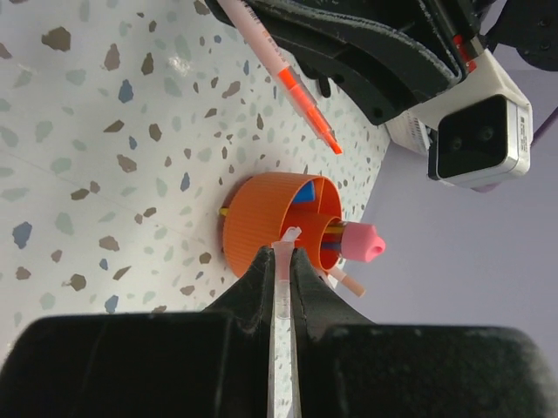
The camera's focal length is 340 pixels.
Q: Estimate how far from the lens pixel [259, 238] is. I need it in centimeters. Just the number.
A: 35.5
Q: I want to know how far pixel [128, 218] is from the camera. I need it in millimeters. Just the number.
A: 311
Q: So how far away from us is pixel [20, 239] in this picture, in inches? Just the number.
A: 9.6
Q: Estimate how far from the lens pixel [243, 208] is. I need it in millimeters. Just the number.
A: 377
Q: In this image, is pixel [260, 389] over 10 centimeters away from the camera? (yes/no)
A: no
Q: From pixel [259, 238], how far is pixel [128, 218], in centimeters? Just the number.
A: 12.6
